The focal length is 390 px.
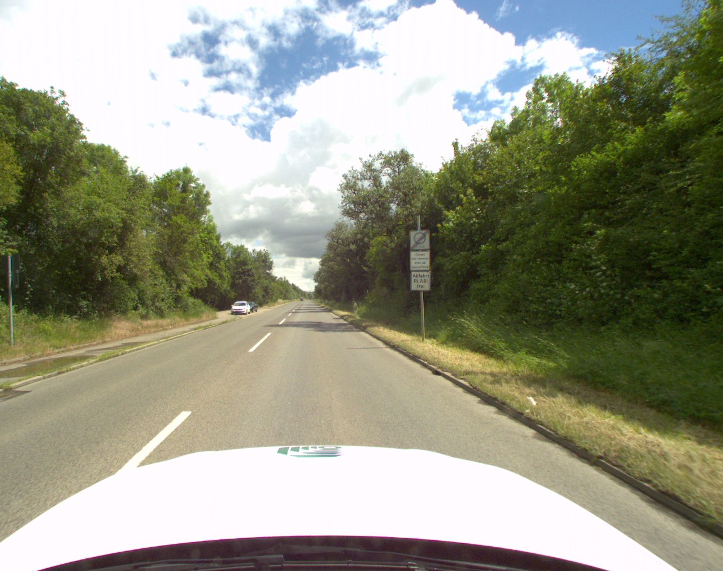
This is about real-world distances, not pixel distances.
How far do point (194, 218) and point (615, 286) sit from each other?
27.9m

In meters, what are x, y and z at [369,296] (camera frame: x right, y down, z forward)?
(0.42, 0.97, 35.18)

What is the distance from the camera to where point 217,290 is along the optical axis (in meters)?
67.0

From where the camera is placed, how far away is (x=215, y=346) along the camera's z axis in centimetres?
1272

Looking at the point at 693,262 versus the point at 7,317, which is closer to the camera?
the point at 693,262

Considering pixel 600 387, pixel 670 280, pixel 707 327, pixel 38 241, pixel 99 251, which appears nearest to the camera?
pixel 600 387

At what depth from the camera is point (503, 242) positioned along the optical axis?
16491 mm

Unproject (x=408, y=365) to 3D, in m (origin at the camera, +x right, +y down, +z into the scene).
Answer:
(0.94, 1.75, 8.87)

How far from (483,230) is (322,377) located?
45.1ft

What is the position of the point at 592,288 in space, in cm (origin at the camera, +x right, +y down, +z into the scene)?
(513, 9, 990)

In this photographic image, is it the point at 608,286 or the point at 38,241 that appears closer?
the point at 608,286

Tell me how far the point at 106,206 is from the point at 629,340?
18.7 metres

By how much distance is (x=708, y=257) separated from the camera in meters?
8.30

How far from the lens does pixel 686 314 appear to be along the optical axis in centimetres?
826

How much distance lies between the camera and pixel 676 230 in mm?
8665

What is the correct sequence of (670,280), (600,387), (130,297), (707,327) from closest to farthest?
1. (600,387)
2. (707,327)
3. (670,280)
4. (130,297)

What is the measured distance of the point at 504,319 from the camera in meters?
12.3

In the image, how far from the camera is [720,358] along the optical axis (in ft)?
21.6

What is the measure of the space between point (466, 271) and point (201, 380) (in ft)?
39.2

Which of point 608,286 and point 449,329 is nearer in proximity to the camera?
point 608,286

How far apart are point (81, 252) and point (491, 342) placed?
1689 cm

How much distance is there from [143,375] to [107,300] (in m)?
13.3

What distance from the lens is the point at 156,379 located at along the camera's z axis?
7.23 m
